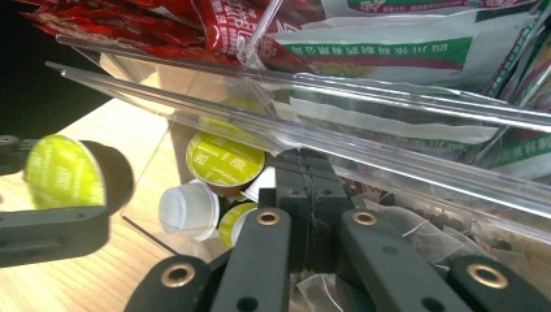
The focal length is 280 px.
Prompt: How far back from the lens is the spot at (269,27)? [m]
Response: 0.097 metres

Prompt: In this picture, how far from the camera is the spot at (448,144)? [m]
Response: 0.083 metres

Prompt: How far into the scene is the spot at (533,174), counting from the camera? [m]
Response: 0.084 metres

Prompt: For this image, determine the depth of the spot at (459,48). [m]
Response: 0.079 metres

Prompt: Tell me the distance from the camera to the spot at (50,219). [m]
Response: 0.111 metres

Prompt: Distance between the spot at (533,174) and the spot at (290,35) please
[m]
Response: 0.087 metres

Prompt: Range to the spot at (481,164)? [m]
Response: 0.104 metres

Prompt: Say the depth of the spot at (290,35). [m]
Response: 0.096 metres

